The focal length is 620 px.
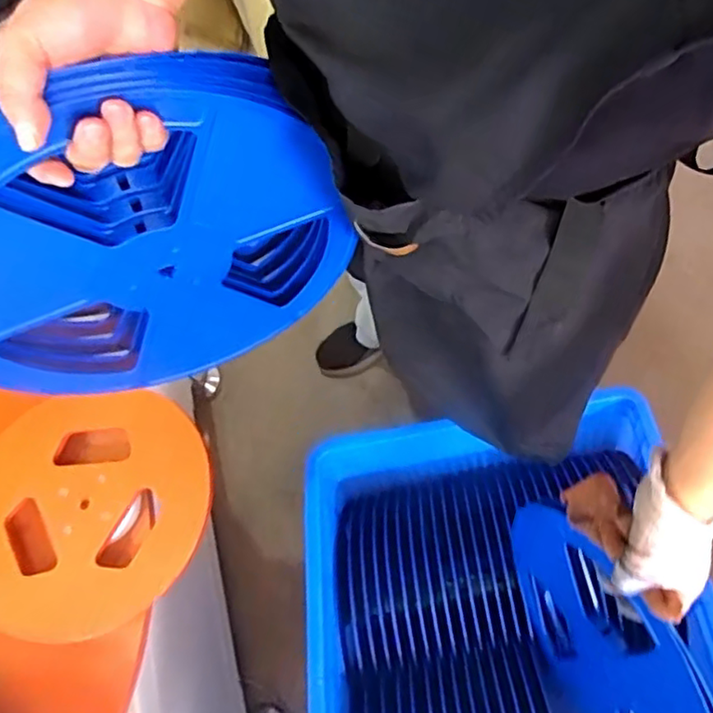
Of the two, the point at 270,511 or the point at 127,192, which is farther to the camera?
the point at 270,511

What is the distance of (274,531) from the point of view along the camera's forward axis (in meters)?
1.216

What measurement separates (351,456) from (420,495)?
13.3 cm

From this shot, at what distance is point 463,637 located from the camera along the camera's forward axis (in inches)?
31.92

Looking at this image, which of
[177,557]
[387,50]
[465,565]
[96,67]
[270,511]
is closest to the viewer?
[387,50]

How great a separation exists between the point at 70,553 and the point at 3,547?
0.085 meters

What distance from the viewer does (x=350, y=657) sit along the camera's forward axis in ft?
2.717

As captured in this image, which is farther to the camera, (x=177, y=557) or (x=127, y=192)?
(x=177, y=557)

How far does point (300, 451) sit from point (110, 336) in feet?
2.265

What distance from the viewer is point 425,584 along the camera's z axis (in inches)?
33.68

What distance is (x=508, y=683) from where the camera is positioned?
76.2 cm

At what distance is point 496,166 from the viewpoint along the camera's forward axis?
238mm

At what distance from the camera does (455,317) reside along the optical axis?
64.0 centimetres

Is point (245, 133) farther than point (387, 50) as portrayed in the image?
Yes

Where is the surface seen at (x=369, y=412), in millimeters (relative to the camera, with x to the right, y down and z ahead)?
(44, 114, 1308)

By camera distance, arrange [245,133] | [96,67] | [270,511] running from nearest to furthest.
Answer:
[96,67] → [245,133] → [270,511]

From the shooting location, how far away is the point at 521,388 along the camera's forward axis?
545 millimetres

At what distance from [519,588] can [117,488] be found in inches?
20.02

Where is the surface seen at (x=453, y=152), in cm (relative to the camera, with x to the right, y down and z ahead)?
(4.1, -8.3, 24.3)

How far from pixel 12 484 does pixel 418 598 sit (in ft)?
1.643

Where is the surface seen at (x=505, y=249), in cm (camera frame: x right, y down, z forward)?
(10.5, -7.3, 40.6)

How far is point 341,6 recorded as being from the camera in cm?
26.4

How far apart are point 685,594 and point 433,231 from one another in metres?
0.338
